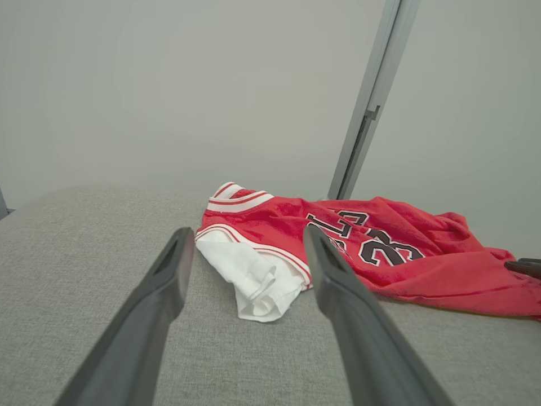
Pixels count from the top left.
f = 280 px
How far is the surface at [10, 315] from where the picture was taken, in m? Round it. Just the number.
0.19

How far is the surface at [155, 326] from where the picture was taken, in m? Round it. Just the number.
0.06

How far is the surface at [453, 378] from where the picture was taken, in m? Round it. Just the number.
0.21

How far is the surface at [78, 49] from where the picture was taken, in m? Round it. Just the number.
0.59

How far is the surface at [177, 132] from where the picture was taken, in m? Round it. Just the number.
0.69

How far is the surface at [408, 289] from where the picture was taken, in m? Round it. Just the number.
0.26

